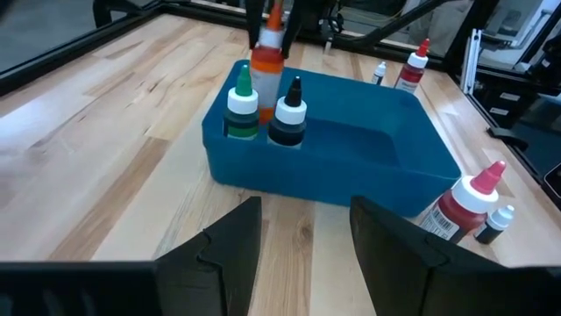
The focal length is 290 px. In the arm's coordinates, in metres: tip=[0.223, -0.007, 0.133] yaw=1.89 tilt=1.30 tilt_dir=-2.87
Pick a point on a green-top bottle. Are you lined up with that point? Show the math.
Green-top bottle: pixel (243, 111)
Spot straight below the gripper: below the image
Gap right in the image ≈ -0.039 m
Gap up in the image ≈ 0.153 m
Image right, in the arm's axes = (cos(yaw), sin(yaw)) = (cos(1.89), sin(1.89)) = (-0.314, 0.949)
Image up, in the arm's axes = (-sin(yaw), cos(yaw)) = (-0.949, -0.314)
Move = gap right × image right + gap up × image up = -0.039 × (-0.314, 0.949) + 0.153 × (-0.949, -0.314) = (-0.133, -0.085) m
Target = tip + move = (0.223, -0.007) + (-0.133, -0.085) = (0.090, -0.092) m
Distance to move = √((-0.133)² + (-0.085)²) = 0.158 m
Lined up (within 0.02 m)? 0.158 ≥ 0.02, so no
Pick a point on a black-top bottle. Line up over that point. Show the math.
Black-top bottle: pixel (287, 116)
Spot straight below the gripper: below the image
Gap right in the image ≈ 0.000 m
Gap up in the image ≈ 0.147 m
Image right, in the arm's axes = (cos(yaw), sin(yaw)) = (cos(1.89), sin(1.89)) = (-0.314, 0.949)
Image up, in the arm's axes = (-sin(yaw), cos(yaw)) = (-0.949, -0.314)
Move = gap right × image right + gap up × image up = 0.000 × (-0.314, 0.949) + 0.147 × (-0.949, -0.314) = (-0.140, -0.046) m
Target = tip + move = (0.223, -0.007) + (-0.140, -0.046) = (0.083, -0.053) m
Distance to move = √((-0.140)² + (-0.046)²) = 0.147 m
Lined up before moving (within 0.02 m)? 0.147 ≥ 0.02, so no
